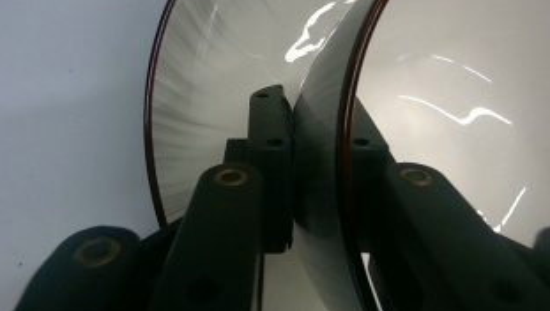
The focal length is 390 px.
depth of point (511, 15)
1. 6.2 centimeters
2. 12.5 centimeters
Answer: 2
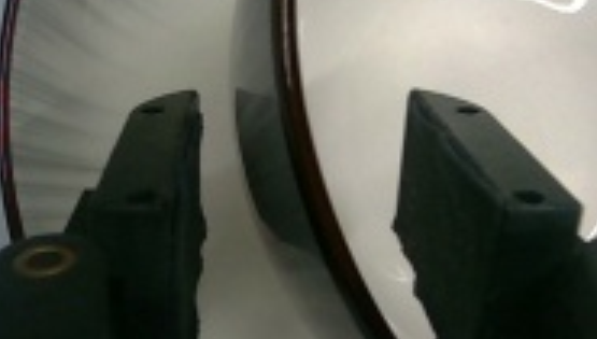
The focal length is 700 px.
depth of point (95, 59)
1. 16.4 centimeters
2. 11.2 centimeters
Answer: 2
